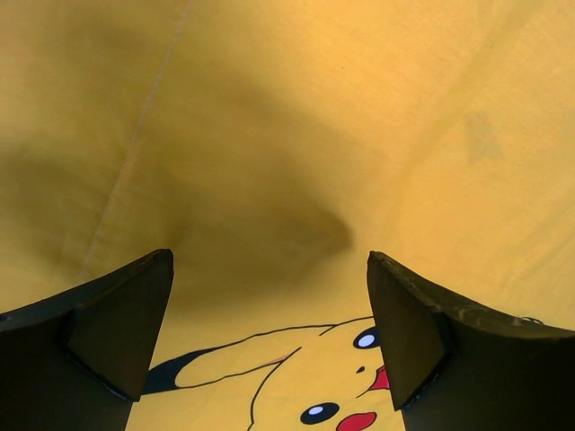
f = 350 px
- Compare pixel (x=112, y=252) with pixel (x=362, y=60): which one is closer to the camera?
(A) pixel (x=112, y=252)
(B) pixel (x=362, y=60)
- (B)
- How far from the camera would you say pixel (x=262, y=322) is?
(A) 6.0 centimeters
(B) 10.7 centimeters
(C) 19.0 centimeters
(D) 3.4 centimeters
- (C)
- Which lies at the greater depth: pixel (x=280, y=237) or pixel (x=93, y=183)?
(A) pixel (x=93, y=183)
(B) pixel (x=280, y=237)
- (B)
